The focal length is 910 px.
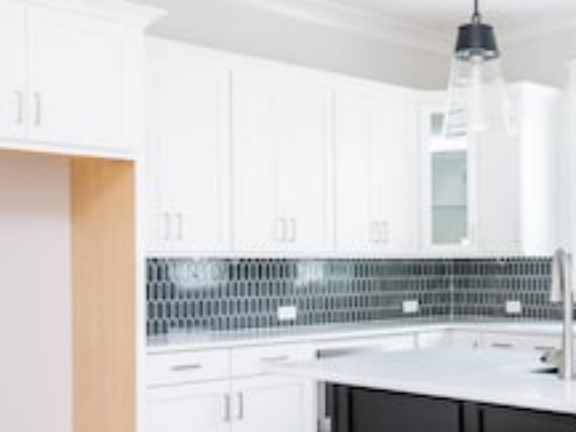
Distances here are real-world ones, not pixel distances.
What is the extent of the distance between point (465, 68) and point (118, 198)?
2136 mm

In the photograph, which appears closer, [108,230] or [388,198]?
[108,230]

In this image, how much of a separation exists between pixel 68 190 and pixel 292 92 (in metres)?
1.32

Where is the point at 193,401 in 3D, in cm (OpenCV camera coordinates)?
(-44, 92, 469)

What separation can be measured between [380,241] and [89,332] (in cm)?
184

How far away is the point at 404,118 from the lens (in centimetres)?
598

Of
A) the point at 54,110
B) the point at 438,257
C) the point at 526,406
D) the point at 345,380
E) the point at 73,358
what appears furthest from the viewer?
the point at 438,257

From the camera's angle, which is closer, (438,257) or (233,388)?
(233,388)

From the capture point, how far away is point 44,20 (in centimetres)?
425

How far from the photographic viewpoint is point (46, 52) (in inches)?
167

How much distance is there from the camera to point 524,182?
5.60 metres

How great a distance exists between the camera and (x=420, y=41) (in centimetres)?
646

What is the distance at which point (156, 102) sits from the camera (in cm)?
490

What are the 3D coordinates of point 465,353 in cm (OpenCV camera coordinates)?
(75, 58, 377)

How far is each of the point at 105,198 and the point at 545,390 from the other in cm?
271

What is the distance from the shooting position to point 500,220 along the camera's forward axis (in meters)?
5.74

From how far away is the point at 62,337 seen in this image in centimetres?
502

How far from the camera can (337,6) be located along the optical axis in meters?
5.98

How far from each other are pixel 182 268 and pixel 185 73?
109cm

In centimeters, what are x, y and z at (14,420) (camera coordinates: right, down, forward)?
(-129, 101, 486)

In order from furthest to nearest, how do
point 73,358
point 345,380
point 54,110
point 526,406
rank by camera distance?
point 73,358 > point 54,110 > point 345,380 > point 526,406

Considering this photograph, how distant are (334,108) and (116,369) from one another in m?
2.01

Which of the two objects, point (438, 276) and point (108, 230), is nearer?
point (108, 230)
